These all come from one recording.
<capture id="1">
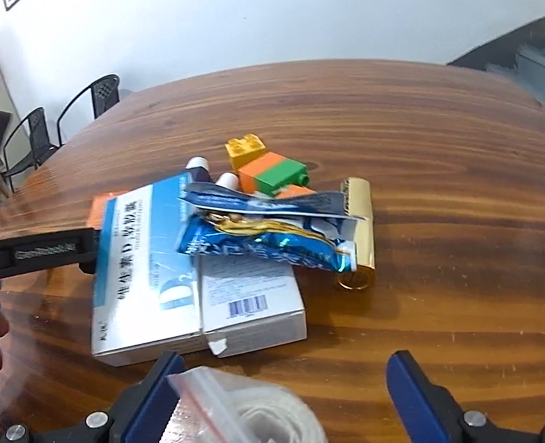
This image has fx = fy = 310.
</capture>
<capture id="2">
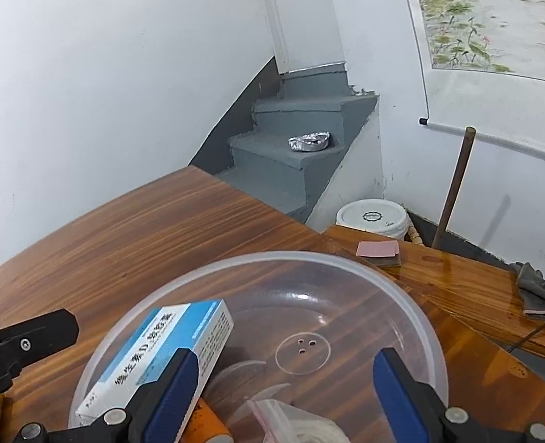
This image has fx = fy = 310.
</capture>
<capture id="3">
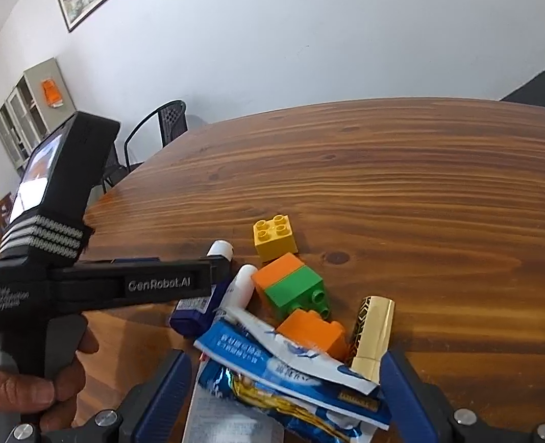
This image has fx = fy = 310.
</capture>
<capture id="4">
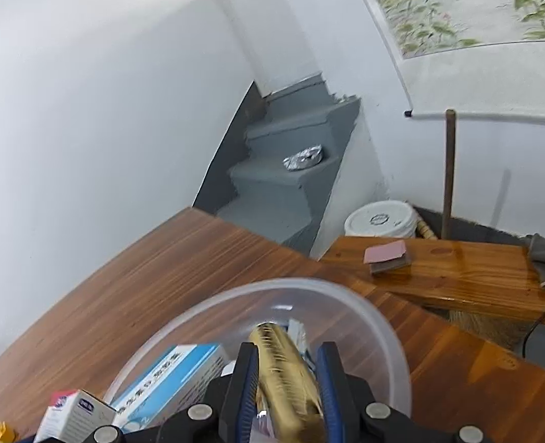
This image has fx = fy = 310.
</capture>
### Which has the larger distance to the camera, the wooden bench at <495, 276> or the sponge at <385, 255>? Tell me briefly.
The sponge is further away.

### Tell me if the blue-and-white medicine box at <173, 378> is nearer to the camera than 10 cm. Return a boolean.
false

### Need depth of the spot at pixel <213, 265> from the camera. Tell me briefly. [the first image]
The camera is 15.3 cm from the spot at pixel <213, 265>.

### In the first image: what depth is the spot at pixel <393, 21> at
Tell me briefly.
Maybe 144.6 cm.

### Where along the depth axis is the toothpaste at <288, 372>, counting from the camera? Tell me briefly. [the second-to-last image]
11.4 cm or so.

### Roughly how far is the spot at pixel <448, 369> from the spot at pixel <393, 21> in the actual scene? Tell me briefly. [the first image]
Best guess: 191.7 cm.

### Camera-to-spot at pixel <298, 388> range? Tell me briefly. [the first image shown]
That's 12.6 cm.

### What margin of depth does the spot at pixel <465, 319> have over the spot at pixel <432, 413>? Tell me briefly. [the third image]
9.5 cm.

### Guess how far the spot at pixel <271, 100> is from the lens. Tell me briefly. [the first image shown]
The spot at pixel <271, 100> sits about 44.3 cm away.

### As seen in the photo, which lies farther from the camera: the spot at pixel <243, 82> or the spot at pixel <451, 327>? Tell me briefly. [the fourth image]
The spot at pixel <243, 82> is farther.

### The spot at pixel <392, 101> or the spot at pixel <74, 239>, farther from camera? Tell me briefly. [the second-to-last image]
Probably the spot at pixel <392, 101>.

